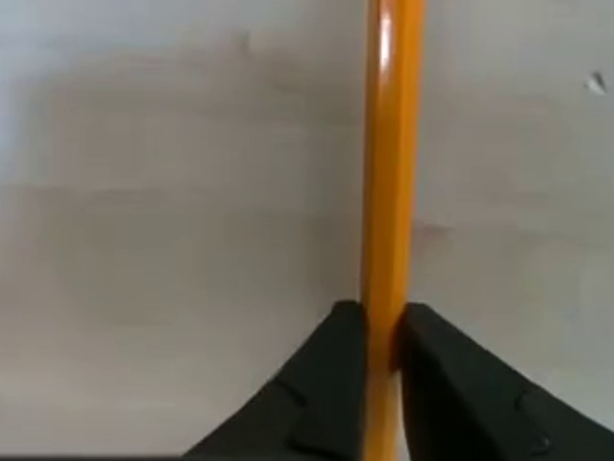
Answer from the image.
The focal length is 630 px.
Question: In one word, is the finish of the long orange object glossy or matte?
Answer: Glossy

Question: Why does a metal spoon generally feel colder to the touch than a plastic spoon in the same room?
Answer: Metal conducts heat away from the skin more quickly than plastic does.

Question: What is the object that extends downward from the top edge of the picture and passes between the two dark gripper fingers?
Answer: A pencil

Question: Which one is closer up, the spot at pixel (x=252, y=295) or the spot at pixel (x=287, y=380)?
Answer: The spot at pixel (x=287, y=380)

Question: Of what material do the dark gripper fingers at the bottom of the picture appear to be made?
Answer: They appear to be made of black plastic or rubber.

